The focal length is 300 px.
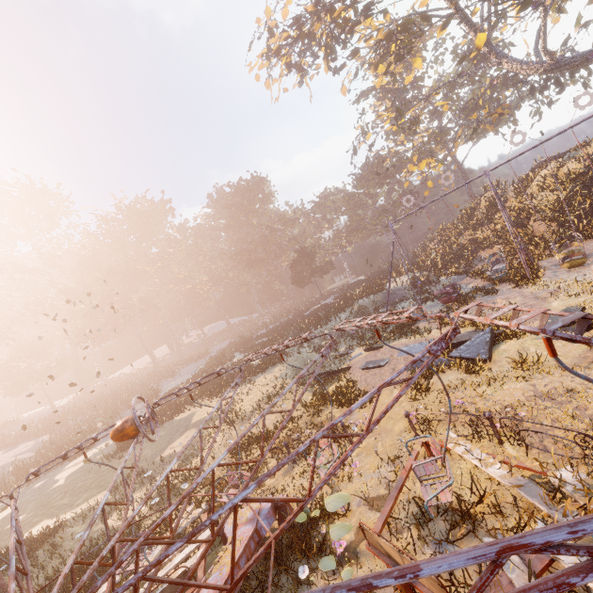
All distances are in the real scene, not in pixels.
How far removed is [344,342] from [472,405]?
13.5 m

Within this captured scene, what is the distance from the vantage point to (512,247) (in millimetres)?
22644

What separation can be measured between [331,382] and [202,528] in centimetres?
1283

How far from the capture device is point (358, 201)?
57165 mm

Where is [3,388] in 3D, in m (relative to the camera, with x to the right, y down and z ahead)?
(-47.91, 15.00, 49.27)

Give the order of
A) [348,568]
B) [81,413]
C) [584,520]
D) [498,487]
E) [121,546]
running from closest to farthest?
[584,520] < [348,568] < [498,487] < [121,546] < [81,413]

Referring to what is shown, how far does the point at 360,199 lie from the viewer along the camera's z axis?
2171 inches

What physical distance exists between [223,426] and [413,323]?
11988mm

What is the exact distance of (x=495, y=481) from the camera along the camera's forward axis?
571 centimetres

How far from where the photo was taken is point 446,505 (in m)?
5.35

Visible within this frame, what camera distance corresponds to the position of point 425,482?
6.45m

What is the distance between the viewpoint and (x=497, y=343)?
1124 cm

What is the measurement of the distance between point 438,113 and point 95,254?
6039 cm

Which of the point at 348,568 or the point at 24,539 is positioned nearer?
the point at 348,568

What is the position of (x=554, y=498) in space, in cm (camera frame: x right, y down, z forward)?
(358, 279, 418)

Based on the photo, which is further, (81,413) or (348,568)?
(81,413)

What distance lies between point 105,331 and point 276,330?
127 ft

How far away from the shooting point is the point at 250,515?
7.00 metres

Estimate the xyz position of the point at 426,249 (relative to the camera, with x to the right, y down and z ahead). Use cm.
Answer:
(1568, -560, 3620)

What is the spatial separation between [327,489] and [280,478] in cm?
209

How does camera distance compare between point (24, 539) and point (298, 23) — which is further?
point (298, 23)

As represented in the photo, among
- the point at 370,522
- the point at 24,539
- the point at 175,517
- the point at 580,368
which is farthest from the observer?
the point at 24,539

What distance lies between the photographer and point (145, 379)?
48.5 metres
